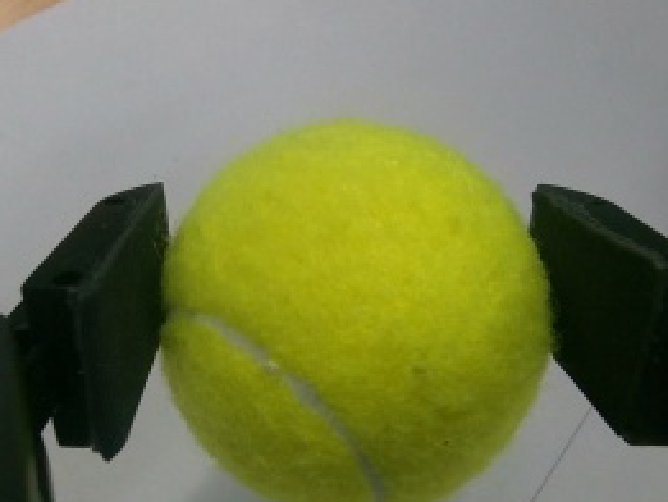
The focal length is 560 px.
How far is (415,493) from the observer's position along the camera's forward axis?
0.09 m

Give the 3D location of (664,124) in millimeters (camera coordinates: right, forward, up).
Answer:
(172, 297, 66)

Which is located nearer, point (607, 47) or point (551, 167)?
point (551, 167)

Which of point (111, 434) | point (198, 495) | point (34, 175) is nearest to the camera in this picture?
point (111, 434)

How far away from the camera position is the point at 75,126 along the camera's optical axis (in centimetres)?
23.7

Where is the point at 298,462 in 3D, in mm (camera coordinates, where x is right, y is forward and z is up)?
(-6, 86, -33)

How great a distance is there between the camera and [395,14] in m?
0.31

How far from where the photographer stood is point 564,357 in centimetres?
10.1

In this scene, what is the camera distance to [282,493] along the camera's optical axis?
0.09m

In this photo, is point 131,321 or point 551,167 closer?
point 131,321

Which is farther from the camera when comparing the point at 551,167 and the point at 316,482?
the point at 551,167

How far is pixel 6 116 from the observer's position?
0.23m

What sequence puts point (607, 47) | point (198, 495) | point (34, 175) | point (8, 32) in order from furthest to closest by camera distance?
point (607, 47), point (8, 32), point (34, 175), point (198, 495)

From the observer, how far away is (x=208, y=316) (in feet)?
0.29

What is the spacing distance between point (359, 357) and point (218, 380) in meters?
0.02

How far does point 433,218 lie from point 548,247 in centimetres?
3.0

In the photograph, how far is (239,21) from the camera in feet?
0.93

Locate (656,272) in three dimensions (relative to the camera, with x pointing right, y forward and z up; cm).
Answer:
(4.6, 8.0, -0.3)

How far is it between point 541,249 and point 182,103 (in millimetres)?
192

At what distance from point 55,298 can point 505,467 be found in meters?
0.17

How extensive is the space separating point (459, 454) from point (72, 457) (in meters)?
0.14

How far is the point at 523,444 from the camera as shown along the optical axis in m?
0.20

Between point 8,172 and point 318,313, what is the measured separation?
0.19 metres
